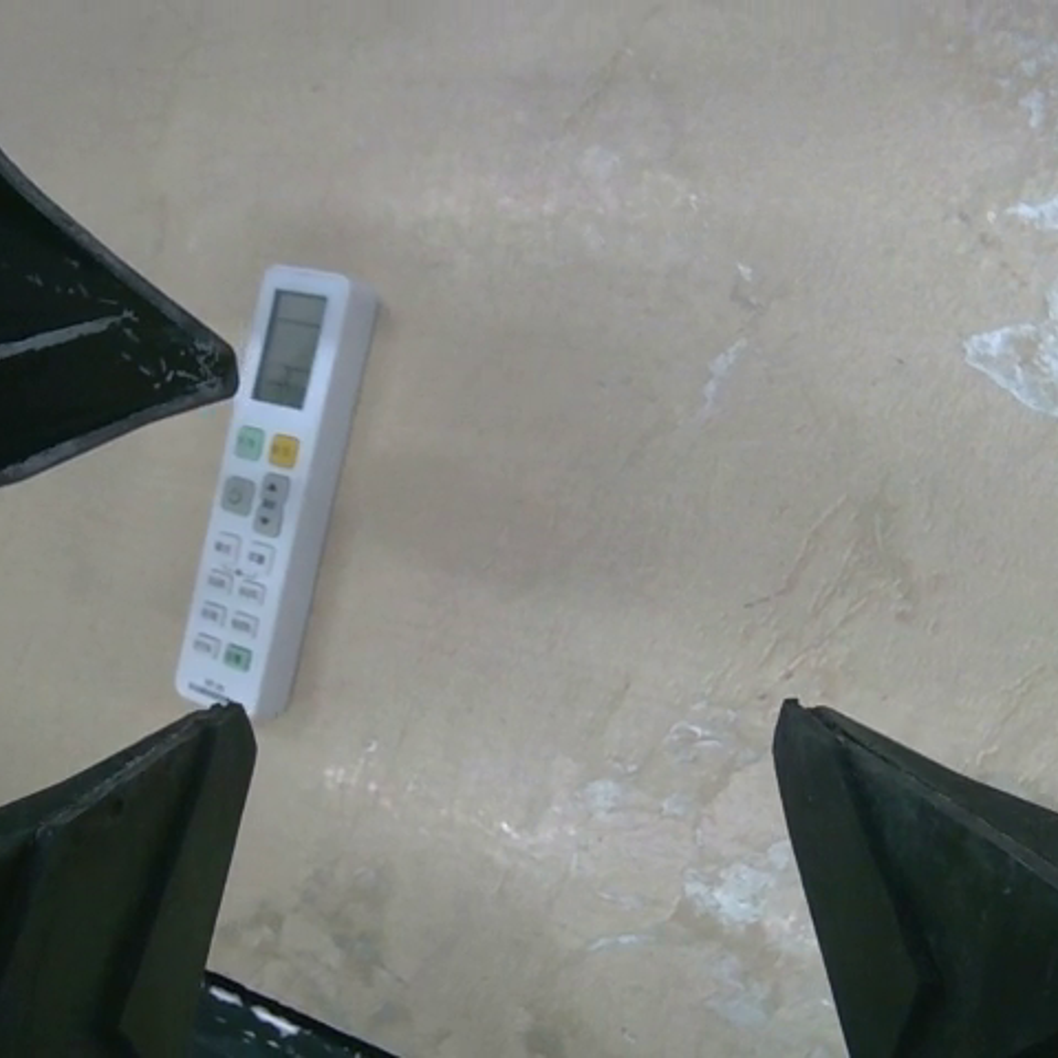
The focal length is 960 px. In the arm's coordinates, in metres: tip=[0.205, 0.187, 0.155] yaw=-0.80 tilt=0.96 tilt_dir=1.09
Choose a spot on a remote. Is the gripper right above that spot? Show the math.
Remote: pixel (316, 318)
Going straight down, the gripper lands at: (715, 670)
Gap right in the picture ≈ -0.122 m
Gap up in the picture ≈ 0.111 m
Picture right, in the arm's axes = (cos(yaw), sin(yaw)) = (cos(-0.80), sin(-0.80)) = (0.697, -0.717)
Picture up, in the arm's axes = (-sin(yaw), cos(yaw)) = (0.717, 0.697)
Move = gap right · picture right + gap up · picture up = -0.122 · (0.697, -0.717) + 0.111 · (0.717, 0.697) = (-0.005, 0.165) m
New position = tip + move = (0.205, 0.187) + (-0.005, 0.165) = (0.200, 0.352) m
Distance to move = √((-0.005)² + 0.165²) = 0.165 m
Lined up (within 0.02 m)? 0.165 ≥ 0.02, so no
